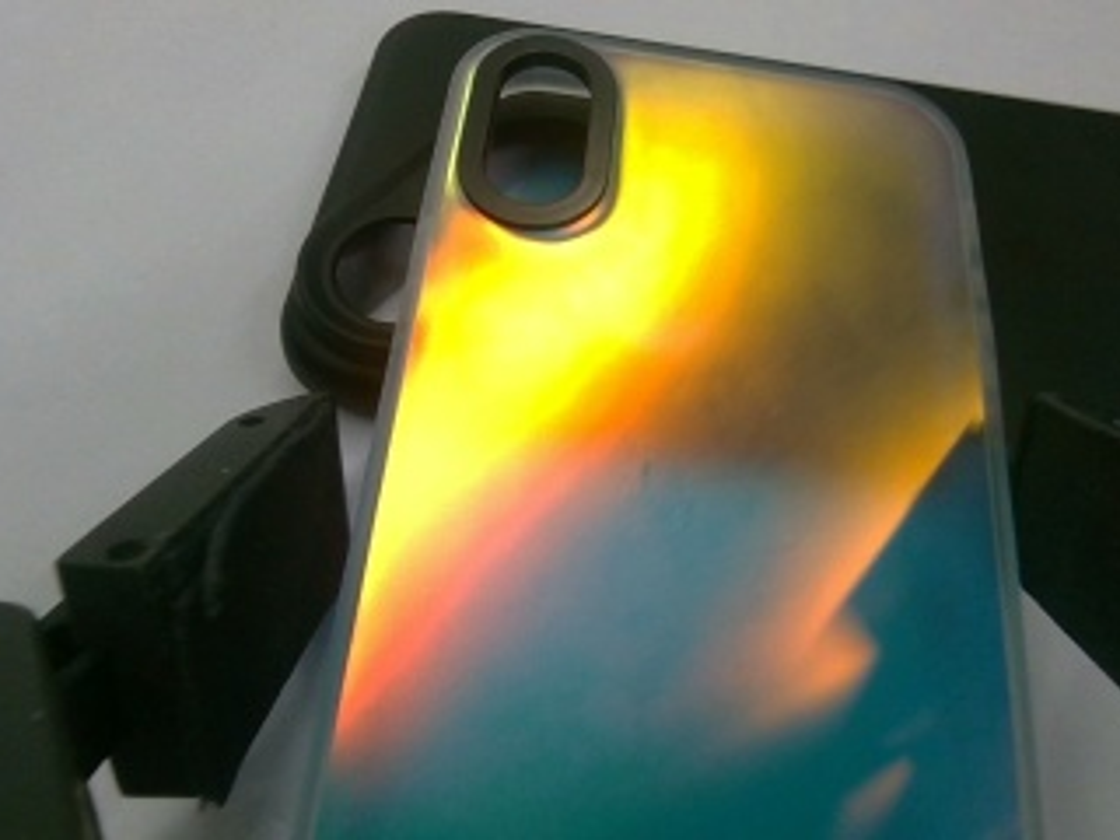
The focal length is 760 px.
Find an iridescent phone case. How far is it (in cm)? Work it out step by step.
Pixel: (680, 645)
Edges: (379, 437), (999, 437)
Size in the image = 999 - 379 = 620 px
True size ≈ 6.6 cm
Distance = focal length * true size / size in the image = 760 * 6.6 / 620 = 8.1 cm
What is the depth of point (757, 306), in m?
0.094
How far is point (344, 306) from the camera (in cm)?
10.3
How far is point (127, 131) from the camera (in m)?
0.128
